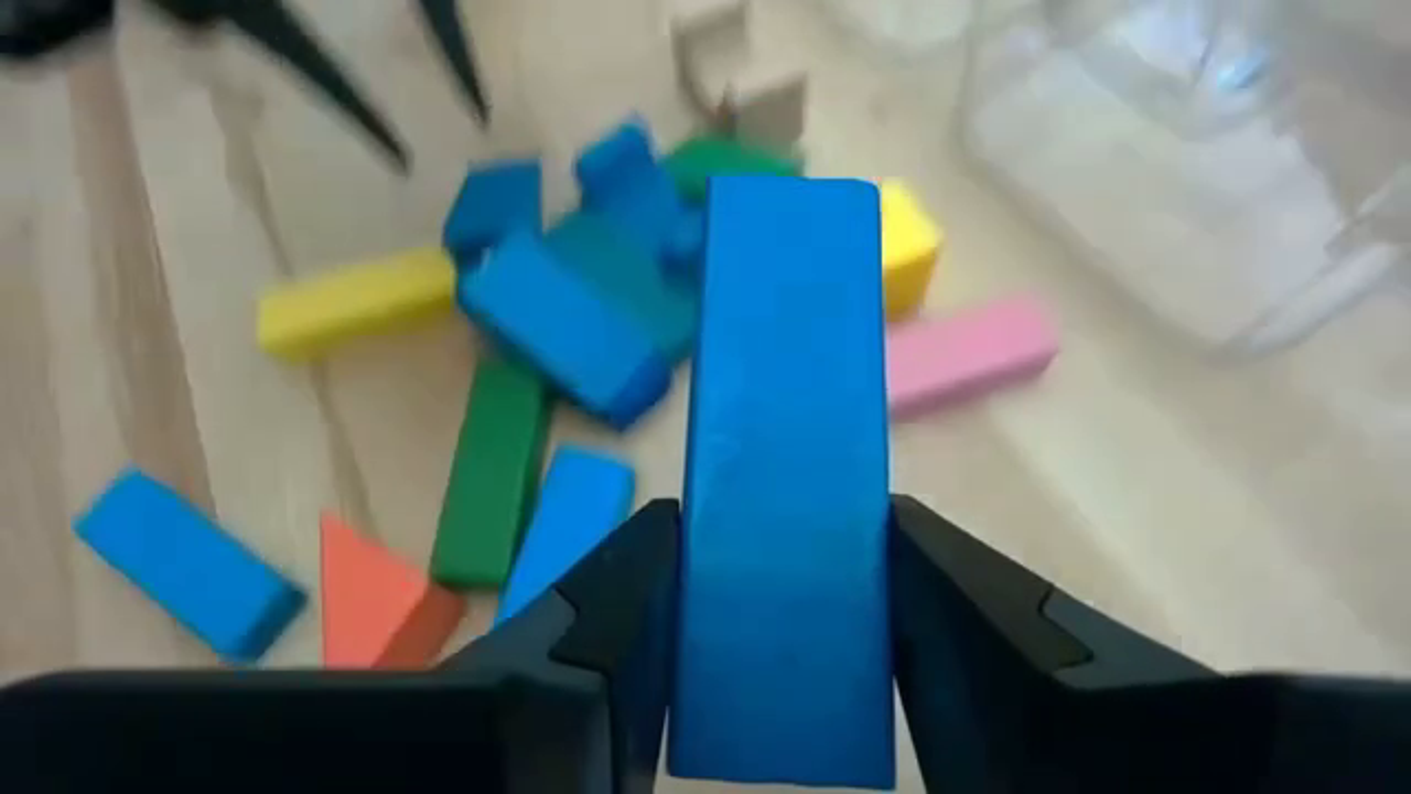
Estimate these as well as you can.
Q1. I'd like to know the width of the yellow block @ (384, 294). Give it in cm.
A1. 2.6 cm wide.

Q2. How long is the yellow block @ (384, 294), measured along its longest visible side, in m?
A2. Around 0.071 m long.

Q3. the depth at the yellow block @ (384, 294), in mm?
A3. 254 mm from the camera.

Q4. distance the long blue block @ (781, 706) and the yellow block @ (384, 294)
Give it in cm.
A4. It's about 22.2 cm.

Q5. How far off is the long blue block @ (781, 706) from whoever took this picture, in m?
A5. About 0.087 m.

